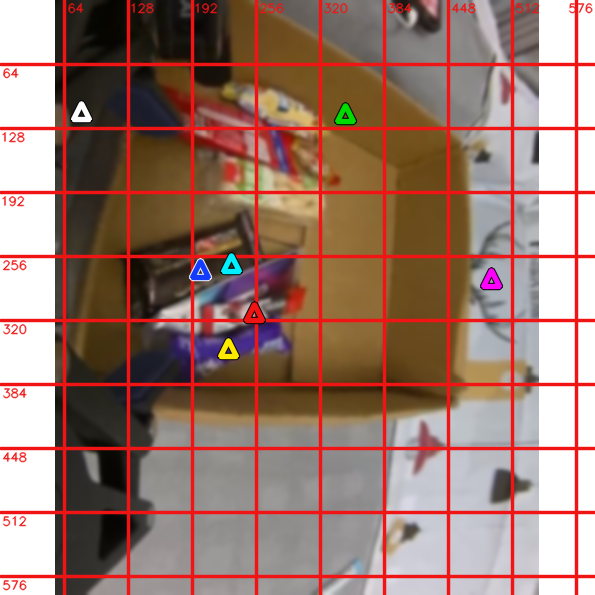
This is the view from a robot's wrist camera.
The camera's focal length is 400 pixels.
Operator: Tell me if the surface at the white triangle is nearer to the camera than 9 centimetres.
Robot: Yes
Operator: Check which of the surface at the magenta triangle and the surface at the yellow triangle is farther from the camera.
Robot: surface at the magenta triangle
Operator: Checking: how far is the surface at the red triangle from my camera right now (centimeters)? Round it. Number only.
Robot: 32
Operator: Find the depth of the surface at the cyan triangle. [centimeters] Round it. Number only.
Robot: 31
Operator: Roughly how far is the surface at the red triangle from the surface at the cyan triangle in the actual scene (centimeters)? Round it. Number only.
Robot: 4
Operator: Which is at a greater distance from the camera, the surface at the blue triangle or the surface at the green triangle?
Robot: surface at the green triangle
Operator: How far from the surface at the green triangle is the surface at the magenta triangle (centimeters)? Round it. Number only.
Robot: 36
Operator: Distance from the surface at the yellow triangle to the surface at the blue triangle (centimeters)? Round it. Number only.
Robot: 6
